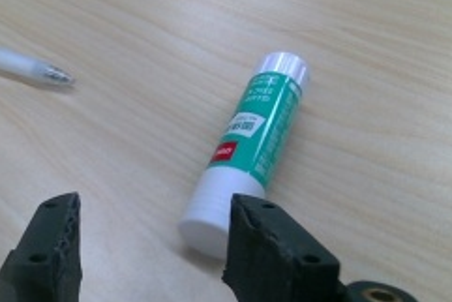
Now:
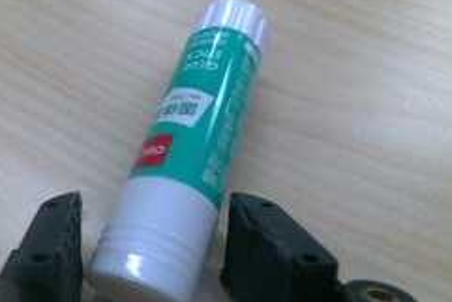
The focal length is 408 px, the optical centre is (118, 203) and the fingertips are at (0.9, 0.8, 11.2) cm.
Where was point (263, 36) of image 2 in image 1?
[304, 78]
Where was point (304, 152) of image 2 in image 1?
[333, 160]
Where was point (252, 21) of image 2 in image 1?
[296, 68]
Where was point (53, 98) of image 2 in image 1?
[152, 117]
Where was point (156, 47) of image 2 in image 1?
[227, 84]
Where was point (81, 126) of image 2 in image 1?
[172, 137]
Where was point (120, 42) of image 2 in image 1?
[201, 79]
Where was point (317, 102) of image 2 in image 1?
[346, 125]
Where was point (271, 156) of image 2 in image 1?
[306, 162]
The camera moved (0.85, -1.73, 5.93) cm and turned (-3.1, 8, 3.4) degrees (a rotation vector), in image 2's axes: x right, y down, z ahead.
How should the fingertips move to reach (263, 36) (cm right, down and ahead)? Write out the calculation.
Same point in image 1: (304, 78)
Lens distortion: small
Corrected for the turn = (304, 78) rotated by (3.1, -8, -3.4) degrees = (234, 52)
Disparity in x = 234 - 263 = -29 px
Pixels from centre = 234 - 118 = 116 px
Depth = (focal length * move right - pixels from centre * move ahead) / disparity = (408 * 0.85 - 116 * 5.93) / (-29) = (346.8 - 687.88) / (-29) = -341.08 / (-29) = 11.8 cm
Right of the camera = (x - centre x) * depth / focal length = (263 - 118) * 11.8 / 408 = 4.2 cm
Down from the camera = (y - centre y) * depth / focal length = (36 - 203) * 11.8 / 408 = -4.8 cm
Offset = (right, down, depth) - fingertips = (4.2, -4.8, 11.8) - (0.9, 0.8, 11.2) = (3.3, -5.6, 0.6) cm
Would the fingertips close on that exact spot? no
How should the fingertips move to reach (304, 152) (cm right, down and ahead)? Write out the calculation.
Same point in image 1: (333, 160)
Lens distortion: small
Corrected for the turn = (333, 160) rotated by (3.1, -8, -3.4) degrees = (263, 130)
Disparity in x = 263 - 304 = -41 px
Pixels from centre = 263 - 118 = 145 px
Depth = (focal length * move right - pixels from centre * move ahead) / disparity = (408 * 0.85 - 145 * 5.93) / (-41) = (346.8 - 859.85) / (-41) = -513.05 / (-41) = 12.5 cm
Right of the camera = (x - centre x) * depth / focal length = (304 - 118) * 12.5 / 408 = 5.7 cm
Down from the camera = (y - centre y) * depth / focal length = (152 - 203) * 12.5 / 408 = -1.6 cm
Offset = (right, down, depth) - fingertips = (5.7, -1.6, 12.5) - (0.9, 0.8, 11.2) = (4.8, -2.4, 1.3) cm
Would the fingertips close on that exact spot? no
